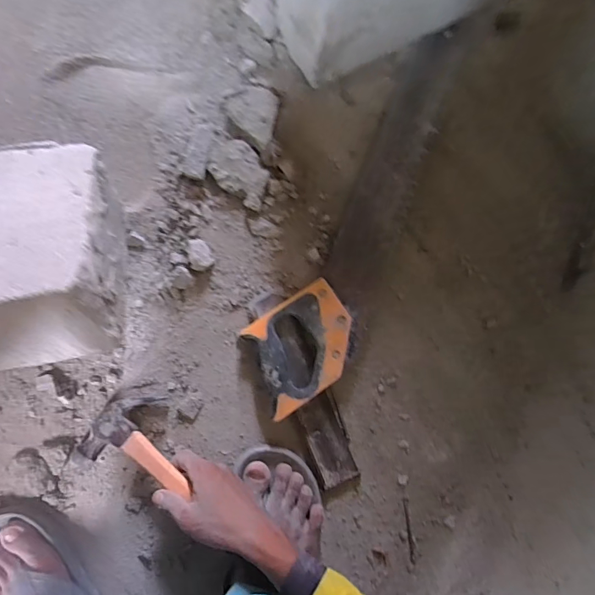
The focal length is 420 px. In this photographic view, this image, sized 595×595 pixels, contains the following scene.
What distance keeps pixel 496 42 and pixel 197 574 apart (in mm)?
765

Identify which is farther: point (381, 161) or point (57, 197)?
point (381, 161)

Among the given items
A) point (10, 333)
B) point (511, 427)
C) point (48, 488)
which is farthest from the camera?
point (511, 427)

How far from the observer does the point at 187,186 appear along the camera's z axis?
1.679 ft

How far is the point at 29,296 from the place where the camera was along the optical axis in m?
0.33

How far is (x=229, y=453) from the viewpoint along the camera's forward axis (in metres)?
0.51

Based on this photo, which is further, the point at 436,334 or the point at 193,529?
the point at 436,334

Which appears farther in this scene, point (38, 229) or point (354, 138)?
point (354, 138)

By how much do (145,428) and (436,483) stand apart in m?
0.38

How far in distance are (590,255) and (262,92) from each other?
1.482 feet

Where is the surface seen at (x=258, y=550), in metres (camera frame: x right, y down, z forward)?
(-0.037, 0.243, 0.378)

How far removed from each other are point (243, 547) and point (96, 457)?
0.21 metres

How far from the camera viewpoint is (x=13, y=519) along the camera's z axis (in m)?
0.45

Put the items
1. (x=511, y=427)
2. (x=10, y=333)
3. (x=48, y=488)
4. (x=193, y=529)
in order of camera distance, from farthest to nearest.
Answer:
(x=511, y=427)
(x=48, y=488)
(x=193, y=529)
(x=10, y=333)

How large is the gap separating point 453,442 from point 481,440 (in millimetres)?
40

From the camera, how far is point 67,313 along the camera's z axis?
35.4cm

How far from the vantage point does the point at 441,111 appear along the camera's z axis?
55.6 cm

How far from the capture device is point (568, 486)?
0.42 m

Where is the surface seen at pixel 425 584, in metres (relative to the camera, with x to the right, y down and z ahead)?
(0.162, 0.366, 0.513)

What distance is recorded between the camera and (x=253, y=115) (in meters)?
0.53

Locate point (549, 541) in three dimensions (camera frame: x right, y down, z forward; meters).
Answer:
(0.253, 0.247, 0.422)

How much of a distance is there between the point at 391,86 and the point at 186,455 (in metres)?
0.52

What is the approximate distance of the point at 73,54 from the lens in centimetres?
51.6
